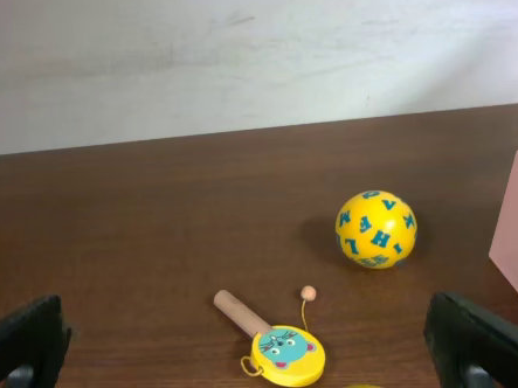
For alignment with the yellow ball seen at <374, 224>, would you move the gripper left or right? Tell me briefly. Pretty sure it's right.
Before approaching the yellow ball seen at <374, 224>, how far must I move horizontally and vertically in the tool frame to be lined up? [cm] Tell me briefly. You'd move 10.2 centimeters to the right and 10.1 centimeters down.
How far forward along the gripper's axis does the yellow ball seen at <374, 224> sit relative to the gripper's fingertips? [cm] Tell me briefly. Something like 19.5 centimeters.
